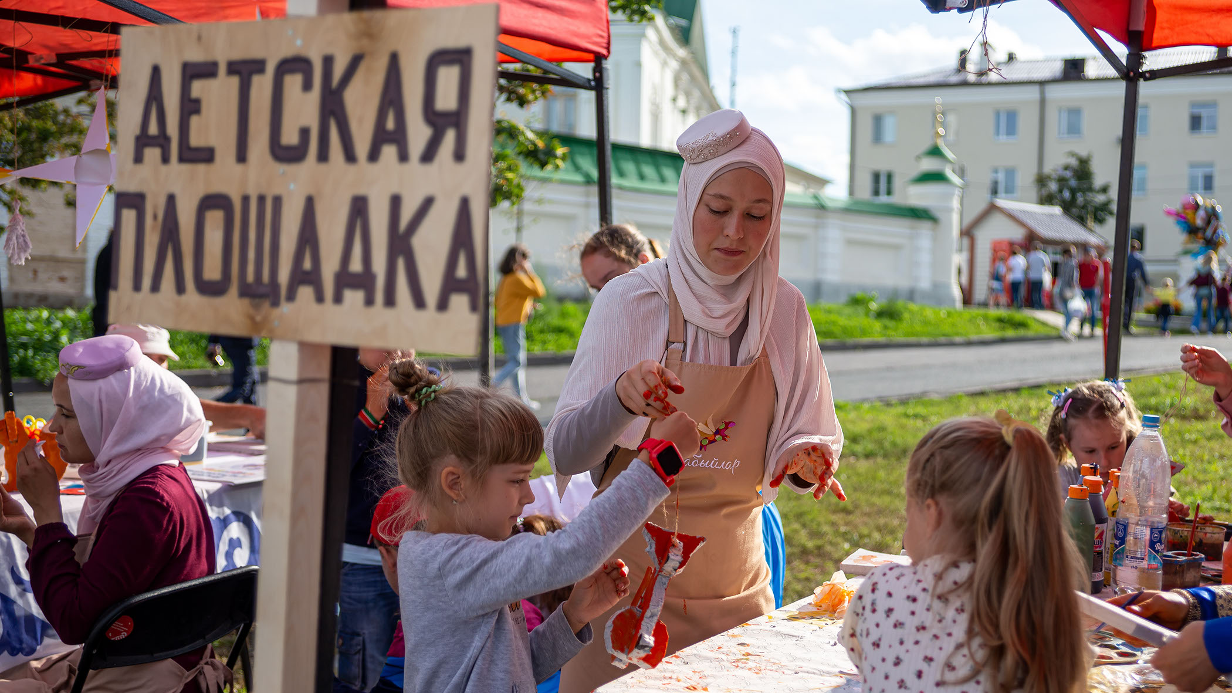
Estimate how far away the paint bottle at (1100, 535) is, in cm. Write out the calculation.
Endpoints: (1091, 475), (1100, 590)
Physical size ≈ 29.9 cm
Apparent size = √((1100 − 1091)² + (590 − 475)²) = 115 px
Focal length ≈ 1010 px
Depth = focal length × physical size ÷ apparent size = 1010 × 29.9 ÷ 115 = 262.6 cm
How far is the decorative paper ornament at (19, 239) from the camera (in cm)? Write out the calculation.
Endpoints: (10, 217), (25, 264)
Physical size ≈ 21.3 cm
Apparent size = √((25 − 10)² + (264 − 217)²) = 49 px
Depth = focal length × physical size ÷ apparent size = 1010 × 21.3 ÷ 49 = 439.0 cm
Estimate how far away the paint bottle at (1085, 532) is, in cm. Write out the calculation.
Endpoints: (1069, 485), (1099, 591)
Physical size ≈ 26.8 cm
Apparent size = √((1099 − 1069)² + (591 − 485)²) = 110 px
Depth = focal length × physical size ÷ apparent size = 1010 × 26.8 ÷ 110 = 246.1 cm
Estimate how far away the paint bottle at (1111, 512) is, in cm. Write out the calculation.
Endpoints: (1112, 468), (1109, 584)
Physical size ≈ 31.1 cm
Apparent size = √((1112 − 1109)² + (584 − 468)²) = 116 px
Depth = focal length × physical size ÷ apparent size = 1010 × 31.1 ÷ 116 = 270.8 cm
